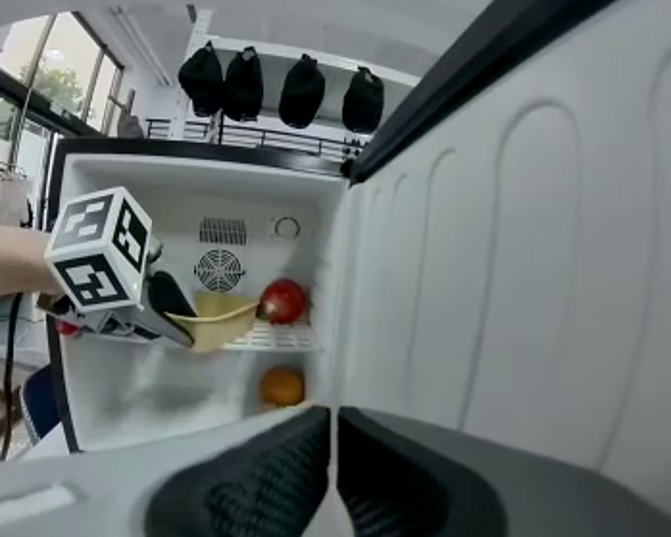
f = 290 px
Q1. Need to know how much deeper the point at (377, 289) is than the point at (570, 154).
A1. About 16.9 cm further away.

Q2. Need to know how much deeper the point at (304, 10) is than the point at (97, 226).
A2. About 129.5 cm further away.

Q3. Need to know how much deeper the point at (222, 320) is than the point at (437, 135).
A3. About 21.8 cm further away.

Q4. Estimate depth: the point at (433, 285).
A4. Looks like 14.6 cm.

